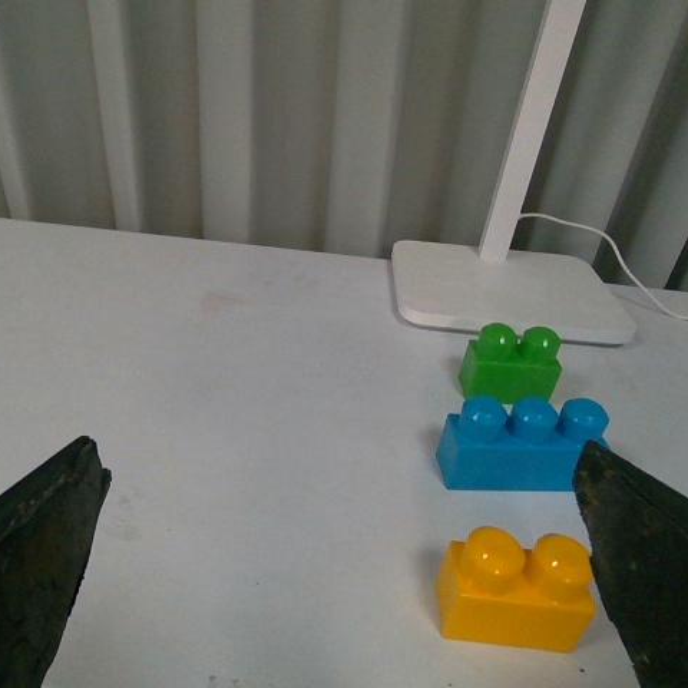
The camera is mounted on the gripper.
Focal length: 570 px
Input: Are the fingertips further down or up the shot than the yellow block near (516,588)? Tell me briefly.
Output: In the shot, the fingertips appear further up.
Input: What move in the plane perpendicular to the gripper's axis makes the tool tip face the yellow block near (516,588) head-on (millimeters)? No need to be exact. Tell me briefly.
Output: 97 millimeters right and 154 millimeters down, then it's aligned.
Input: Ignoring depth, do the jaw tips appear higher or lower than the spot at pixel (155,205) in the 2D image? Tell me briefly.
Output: The jaw tips are lower in the 2D image.
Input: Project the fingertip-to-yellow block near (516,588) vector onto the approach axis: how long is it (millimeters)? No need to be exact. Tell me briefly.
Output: Approx. 90 millimeters.
